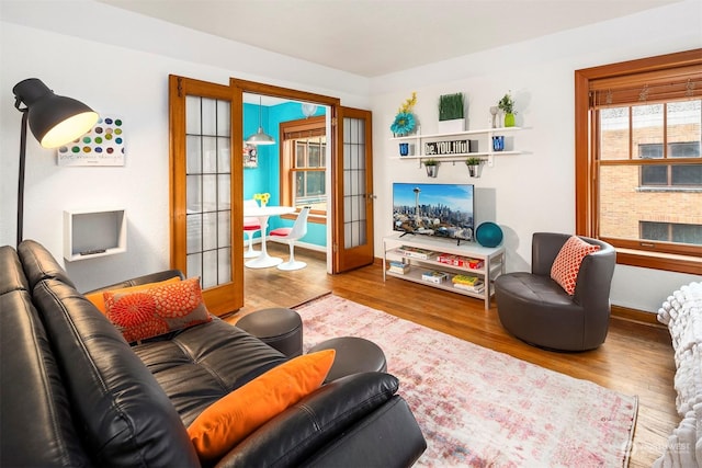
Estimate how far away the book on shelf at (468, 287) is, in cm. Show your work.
Opposite edges: (453, 287), (484, 287)
Physical size ≈ 32.0 cm
Size in pixels = 484 - 453 = 31 px
Focal length ≈ 380 px
Depth = focal length × physical size / size in pixels = 380 × 32.0 / 31 = 392.3 cm
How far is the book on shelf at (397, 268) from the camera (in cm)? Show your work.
Opposite edges: (388, 266), (408, 270)
Physical size ≈ 24.7 cm
Size in pixels = √((408 - 388)² + (270 - 266)²) = 20 px
Depth = focal length × physical size / size in pixels = 380 × 24.7 / 20 = 469.3 cm
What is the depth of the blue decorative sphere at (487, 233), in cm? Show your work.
Opposite edges: (474, 234), (503, 234)
Physical size ≈ 29.7 cm
Size in pixels = 503 - 474 = 29 px
Depth = focal length × physical size / size in pixels = 380 × 29.7 / 29 = 389.2 cm
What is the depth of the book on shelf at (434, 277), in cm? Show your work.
Opposite edges: (421, 276), (447, 278)
Physical size ≈ 29.7 cm
Size in pixels = √((447 - 421)² + (278 - 276)²) = 26 px
Depth = focal length × physical size / size in pixels = 380 × 29.7 / 26 = 434.1 cm
